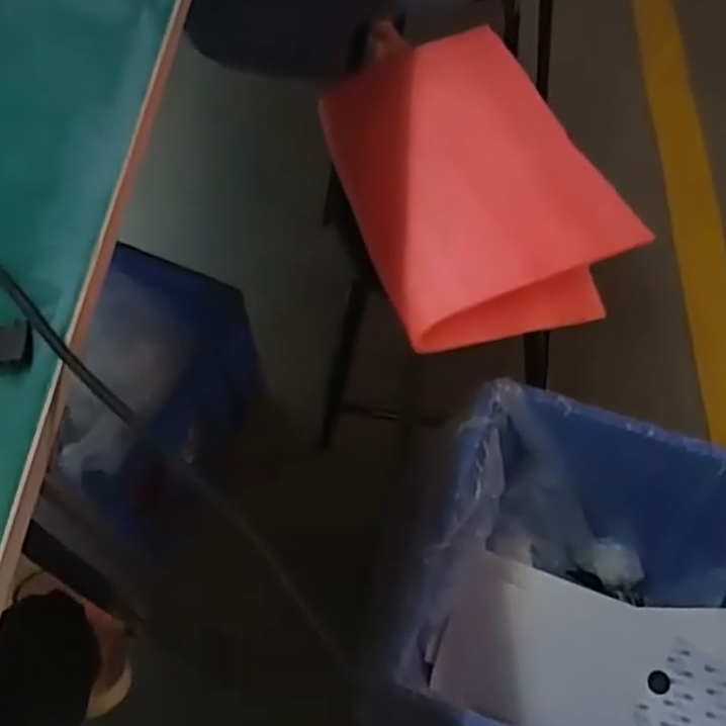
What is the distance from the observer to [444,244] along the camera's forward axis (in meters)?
0.855

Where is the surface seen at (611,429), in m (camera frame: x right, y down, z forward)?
(0.339, 0.090, 1.020)

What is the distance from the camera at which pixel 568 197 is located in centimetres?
87.1

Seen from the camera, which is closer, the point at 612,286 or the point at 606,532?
the point at 606,532

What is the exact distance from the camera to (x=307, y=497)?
1.473 m

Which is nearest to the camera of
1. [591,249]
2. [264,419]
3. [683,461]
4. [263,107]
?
[591,249]

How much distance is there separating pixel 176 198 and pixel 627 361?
2.815ft

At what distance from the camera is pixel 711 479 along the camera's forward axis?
0.966 meters

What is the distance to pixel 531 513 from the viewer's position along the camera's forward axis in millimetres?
1091

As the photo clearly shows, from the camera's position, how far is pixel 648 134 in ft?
5.783

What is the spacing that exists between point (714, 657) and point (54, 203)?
0.991 meters

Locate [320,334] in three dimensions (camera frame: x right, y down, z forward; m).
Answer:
(-0.082, -0.055, 1.433)

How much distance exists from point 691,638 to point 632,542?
0.158m

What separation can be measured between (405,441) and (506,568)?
0.911 feet

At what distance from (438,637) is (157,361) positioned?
528 mm

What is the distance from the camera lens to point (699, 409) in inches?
52.76

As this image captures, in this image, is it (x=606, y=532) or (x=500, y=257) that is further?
(x=606, y=532)

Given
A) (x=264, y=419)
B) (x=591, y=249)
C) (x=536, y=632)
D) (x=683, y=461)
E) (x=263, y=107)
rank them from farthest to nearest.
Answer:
(x=264, y=419)
(x=263, y=107)
(x=536, y=632)
(x=683, y=461)
(x=591, y=249)

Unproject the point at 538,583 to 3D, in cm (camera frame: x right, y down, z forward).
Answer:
(26.7, 33.6, 113.9)

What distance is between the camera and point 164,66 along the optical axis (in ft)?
1.468

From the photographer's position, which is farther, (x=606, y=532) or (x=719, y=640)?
(x=606, y=532)

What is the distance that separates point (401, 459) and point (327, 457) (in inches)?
10.69

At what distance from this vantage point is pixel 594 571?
1.104 meters
